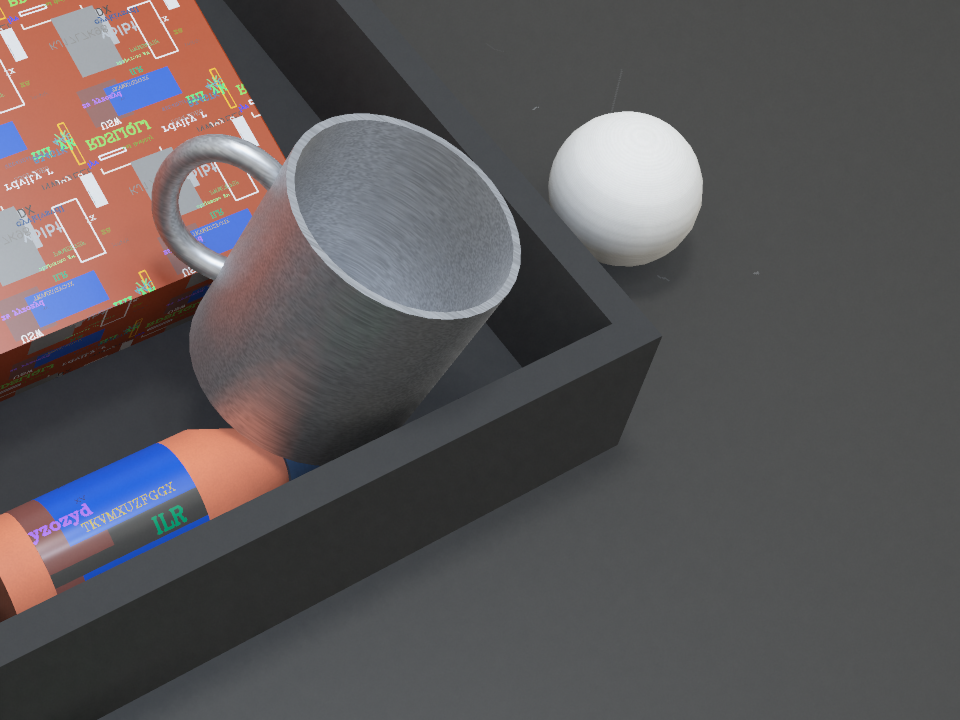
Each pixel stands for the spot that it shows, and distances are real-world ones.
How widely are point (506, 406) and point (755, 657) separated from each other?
0.144 meters

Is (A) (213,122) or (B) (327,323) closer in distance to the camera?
(B) (327,323)

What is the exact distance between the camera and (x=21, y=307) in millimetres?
659

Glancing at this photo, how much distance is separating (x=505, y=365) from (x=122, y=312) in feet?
0.539

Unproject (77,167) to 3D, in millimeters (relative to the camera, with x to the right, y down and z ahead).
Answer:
(-152, -73, 686)

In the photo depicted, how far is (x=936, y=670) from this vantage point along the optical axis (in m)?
0.709

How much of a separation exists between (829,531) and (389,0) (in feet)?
1.108

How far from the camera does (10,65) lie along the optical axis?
0.692 metres

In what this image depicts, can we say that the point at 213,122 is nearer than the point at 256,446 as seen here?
No

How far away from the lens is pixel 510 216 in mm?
651

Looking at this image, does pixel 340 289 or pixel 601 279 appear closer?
pixel 340 289

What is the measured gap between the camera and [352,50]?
77.2cm

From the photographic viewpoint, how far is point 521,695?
2.206 feet

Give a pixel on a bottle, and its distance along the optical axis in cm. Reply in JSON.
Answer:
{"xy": [129, 510], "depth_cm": 63.5}

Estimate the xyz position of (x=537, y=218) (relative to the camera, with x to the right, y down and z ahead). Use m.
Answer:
(0.023, -0.055, 0.712)

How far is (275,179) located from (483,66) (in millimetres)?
260

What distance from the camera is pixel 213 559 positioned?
599 millimetres

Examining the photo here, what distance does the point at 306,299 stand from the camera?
0.608 metres
